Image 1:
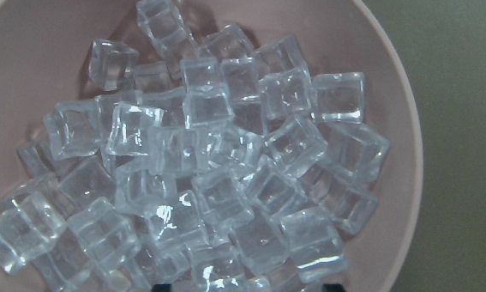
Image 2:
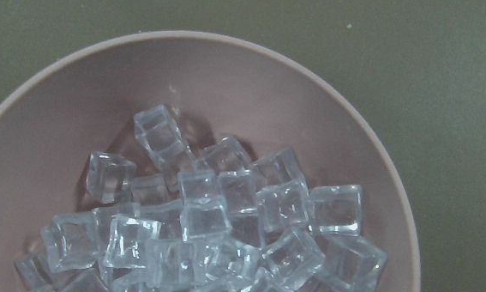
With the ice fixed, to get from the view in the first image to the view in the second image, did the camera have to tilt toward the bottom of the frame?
no
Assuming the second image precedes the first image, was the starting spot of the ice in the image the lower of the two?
yes
